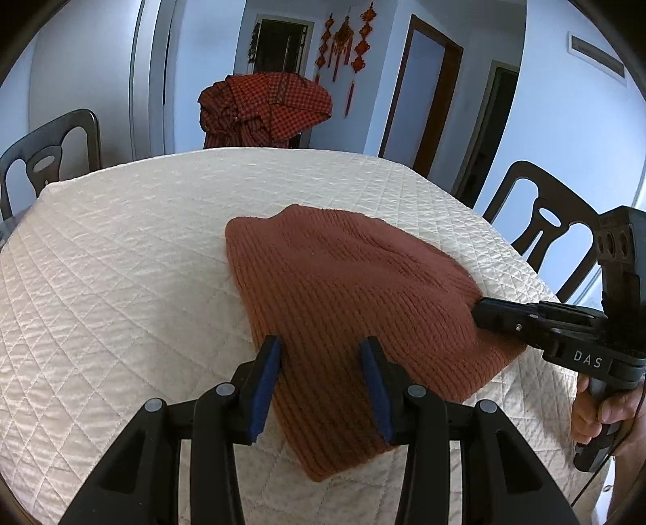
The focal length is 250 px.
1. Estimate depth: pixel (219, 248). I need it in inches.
roughly 8.6 inches
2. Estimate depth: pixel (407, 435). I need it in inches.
roughly 2.5 inches
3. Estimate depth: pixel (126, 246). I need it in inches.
roughly 7.8 inches
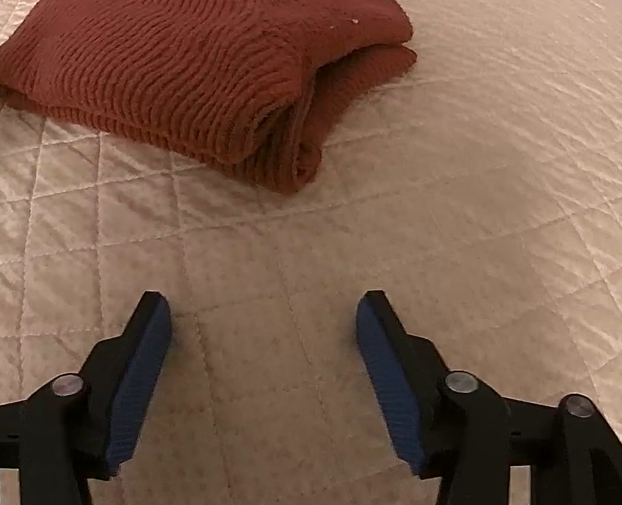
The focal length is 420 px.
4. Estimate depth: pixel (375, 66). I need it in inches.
roughly 7.0 inches
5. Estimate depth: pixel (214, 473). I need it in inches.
roughly 4.0 inches
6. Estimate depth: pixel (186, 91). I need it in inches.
roughly 5.0 inches
